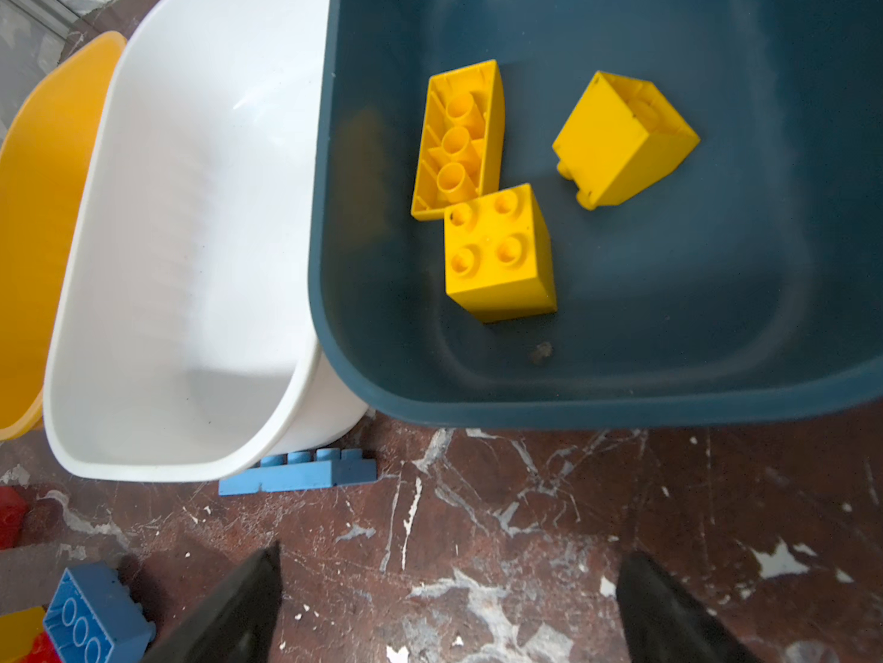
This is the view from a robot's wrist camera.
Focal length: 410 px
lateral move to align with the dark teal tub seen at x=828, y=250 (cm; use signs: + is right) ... +12
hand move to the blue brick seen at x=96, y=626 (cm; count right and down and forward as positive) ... [-18, +14, +7]
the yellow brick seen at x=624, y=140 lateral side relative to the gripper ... right
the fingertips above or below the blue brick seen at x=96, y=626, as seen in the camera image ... above
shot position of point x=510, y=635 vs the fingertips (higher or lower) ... lower
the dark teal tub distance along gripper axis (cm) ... 6
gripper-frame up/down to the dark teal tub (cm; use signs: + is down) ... -5
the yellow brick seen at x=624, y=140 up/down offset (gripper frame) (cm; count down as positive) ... -8
